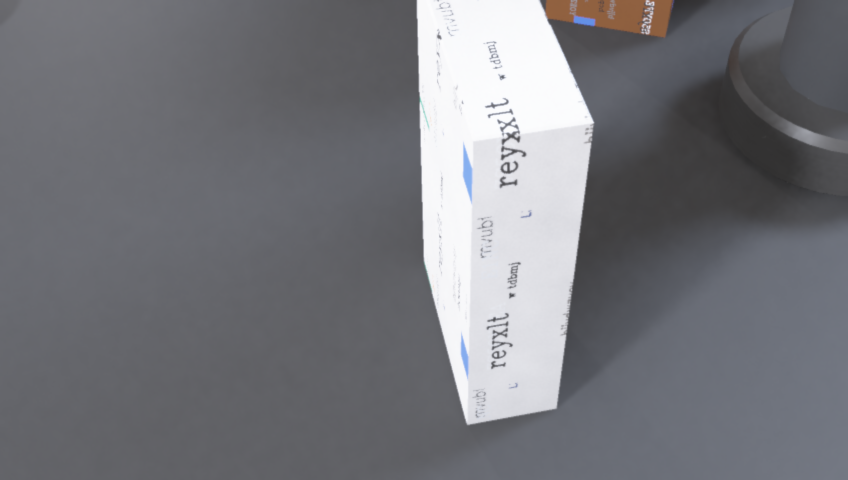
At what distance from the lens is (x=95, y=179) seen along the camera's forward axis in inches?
21.58

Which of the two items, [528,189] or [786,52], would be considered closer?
[528,189]

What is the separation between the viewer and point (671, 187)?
0.54m

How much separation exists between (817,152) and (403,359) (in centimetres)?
21.3

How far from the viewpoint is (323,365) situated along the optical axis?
1.550 ft

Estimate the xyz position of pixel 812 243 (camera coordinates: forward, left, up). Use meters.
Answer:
(0.513, -0.178, -0.002)

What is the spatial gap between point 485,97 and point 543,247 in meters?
0.06

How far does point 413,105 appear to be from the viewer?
580 mm

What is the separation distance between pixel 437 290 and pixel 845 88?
21.0 centimetres

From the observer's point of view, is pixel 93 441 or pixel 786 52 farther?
pixel 786 52

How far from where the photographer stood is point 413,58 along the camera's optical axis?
605mm

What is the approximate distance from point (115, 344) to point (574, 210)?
223 mm

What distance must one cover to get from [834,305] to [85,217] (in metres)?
0.35

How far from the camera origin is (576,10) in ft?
2.02

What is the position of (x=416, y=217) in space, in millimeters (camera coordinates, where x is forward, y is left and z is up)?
(528, 4, 11)

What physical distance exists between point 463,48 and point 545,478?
6.91 inches

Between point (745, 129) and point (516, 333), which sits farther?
point (745, 129)

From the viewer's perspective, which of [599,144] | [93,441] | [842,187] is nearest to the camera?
[93,441]

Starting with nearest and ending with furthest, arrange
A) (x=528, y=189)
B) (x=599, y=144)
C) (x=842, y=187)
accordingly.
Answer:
(x=528, y=189), (x=842, y=187), (x=599, y=144)

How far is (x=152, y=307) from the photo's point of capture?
0.49 meters

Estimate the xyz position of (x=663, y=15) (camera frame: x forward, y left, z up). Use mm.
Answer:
(601, -129, 121)

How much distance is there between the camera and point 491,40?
36.2cm

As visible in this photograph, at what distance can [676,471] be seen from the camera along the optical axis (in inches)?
17.18
